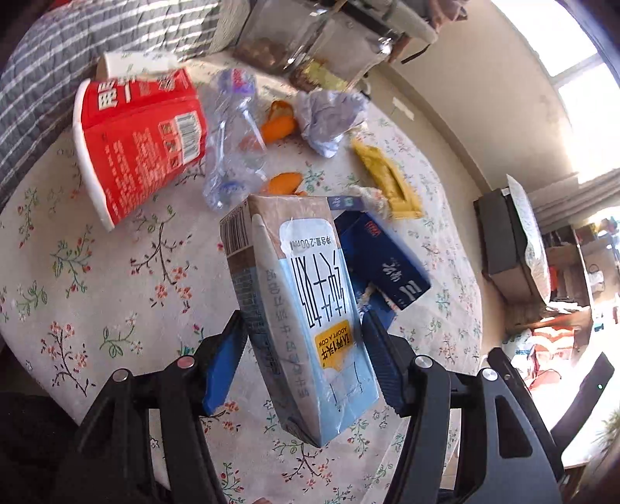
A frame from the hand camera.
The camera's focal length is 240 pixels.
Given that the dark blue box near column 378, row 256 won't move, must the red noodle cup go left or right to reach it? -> Right.
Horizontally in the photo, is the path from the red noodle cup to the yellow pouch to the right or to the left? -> Right.
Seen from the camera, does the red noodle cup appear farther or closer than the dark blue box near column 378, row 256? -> Closer.
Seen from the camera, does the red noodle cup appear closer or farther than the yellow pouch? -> Closer.
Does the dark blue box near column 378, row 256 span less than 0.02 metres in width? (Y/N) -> N.
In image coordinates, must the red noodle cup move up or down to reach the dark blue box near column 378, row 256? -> Down.
